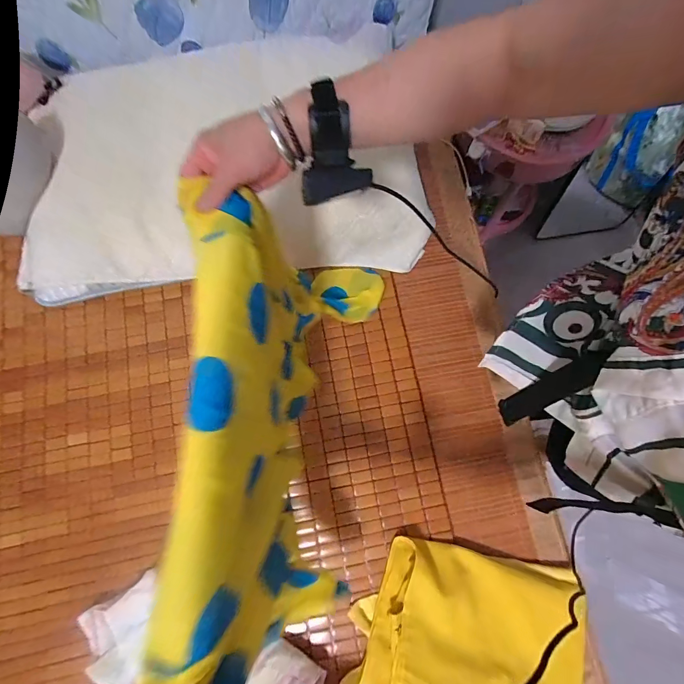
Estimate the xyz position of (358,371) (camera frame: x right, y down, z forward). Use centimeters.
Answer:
(2.9, 5.1, 63.0)

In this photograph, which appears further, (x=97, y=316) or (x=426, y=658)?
(x=97, y=316)

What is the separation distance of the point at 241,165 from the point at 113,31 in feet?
1.82

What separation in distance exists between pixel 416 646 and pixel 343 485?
230mm

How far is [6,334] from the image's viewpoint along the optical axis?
648mm

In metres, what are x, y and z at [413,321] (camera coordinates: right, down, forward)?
(0.130, -0.037, 0.649)

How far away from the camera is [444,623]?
509mm

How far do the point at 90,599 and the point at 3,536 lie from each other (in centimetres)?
17.5

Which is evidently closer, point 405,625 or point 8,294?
point 405,625

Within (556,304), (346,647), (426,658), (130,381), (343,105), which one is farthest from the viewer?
(130,381)

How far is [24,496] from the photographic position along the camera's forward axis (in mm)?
593

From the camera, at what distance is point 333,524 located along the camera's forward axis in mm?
583

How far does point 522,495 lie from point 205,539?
0.51 metres

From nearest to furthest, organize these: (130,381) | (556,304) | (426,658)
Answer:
(556,304) → (426,658) → (130,381)

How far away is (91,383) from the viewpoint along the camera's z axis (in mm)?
633

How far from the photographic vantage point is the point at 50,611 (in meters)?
0.56

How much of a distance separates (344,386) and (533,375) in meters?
0.30

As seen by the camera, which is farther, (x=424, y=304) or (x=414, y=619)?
(x=424, y=304)

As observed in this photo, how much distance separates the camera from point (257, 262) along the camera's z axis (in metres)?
0.36

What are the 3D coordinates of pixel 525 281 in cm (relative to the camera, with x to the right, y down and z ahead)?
(66.1, -21.9, 128.5)

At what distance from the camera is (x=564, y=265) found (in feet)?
4.01

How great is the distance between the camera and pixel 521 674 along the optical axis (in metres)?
0.50

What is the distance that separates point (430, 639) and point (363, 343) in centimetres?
44.0
